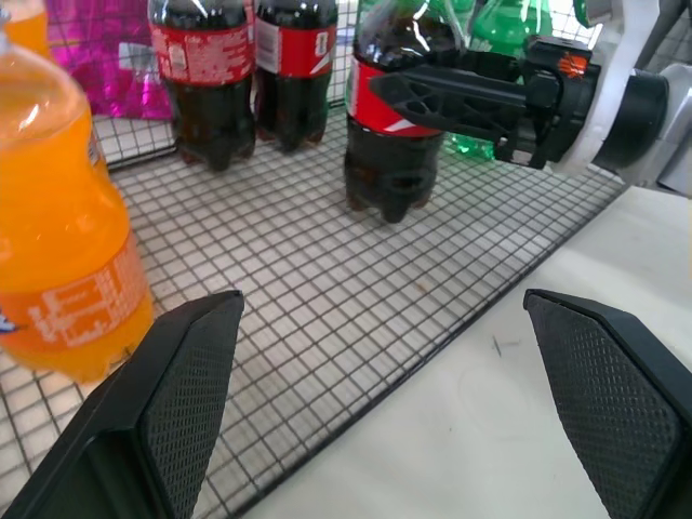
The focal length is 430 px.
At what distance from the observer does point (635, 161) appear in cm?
21.9

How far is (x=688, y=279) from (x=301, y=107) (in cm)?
30.3

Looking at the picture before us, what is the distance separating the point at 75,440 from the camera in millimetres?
56

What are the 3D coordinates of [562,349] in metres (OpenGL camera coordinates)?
(0.045, -0.019, -0.088)

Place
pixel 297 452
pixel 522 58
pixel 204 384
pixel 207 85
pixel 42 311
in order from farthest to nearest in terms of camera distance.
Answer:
pixel 207 85 → pixel 522 58 → pixel 297 452 → pixel 42 311 → pixel 204 384

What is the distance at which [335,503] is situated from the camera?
17.1 cm

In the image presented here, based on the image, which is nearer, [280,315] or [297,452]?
[297,452]

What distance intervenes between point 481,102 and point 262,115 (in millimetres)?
186

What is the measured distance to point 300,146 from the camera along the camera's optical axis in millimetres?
355

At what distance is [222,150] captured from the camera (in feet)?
1.02

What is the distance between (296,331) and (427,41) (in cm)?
16.6

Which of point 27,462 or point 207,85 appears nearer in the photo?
point 27,462

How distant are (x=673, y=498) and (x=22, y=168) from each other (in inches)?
6.82

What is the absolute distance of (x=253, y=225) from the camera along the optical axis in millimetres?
288

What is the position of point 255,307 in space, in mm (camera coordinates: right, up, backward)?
(-50, -26, -239)

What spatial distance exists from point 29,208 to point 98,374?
0.296 feet

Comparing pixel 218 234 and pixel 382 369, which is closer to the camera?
pixel 382 369

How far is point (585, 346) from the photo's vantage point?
0.262 ft

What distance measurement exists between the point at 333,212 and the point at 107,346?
17.1cm

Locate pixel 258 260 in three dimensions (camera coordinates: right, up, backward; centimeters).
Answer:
(-5.4, 0.0, -26.5)

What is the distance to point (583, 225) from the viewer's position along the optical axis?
12.87 inches

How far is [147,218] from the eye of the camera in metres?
0.28

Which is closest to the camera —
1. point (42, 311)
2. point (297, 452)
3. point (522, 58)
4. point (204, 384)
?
point (204, 384)
